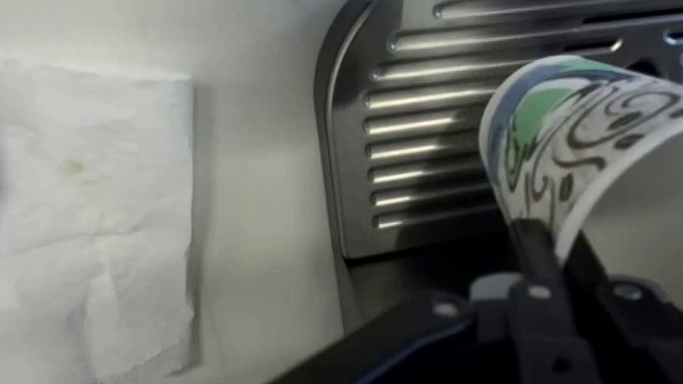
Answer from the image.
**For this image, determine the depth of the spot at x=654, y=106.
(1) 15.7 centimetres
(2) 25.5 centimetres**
1

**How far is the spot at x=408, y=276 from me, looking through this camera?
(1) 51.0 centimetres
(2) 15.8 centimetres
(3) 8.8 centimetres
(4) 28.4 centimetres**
4

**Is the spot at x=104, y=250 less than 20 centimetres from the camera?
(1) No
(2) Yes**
1

